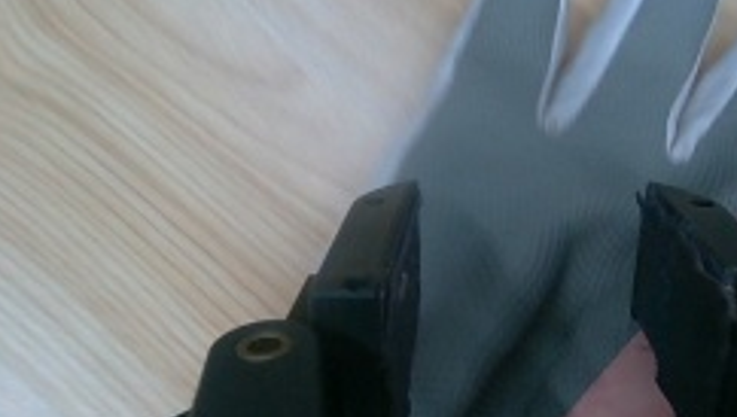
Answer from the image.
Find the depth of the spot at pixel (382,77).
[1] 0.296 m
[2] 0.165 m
[2] 0.165 m
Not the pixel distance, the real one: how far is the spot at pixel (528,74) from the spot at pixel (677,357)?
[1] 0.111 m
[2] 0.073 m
[2] 0.073 m
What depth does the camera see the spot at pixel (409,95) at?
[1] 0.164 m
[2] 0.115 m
[1] 0.164 m
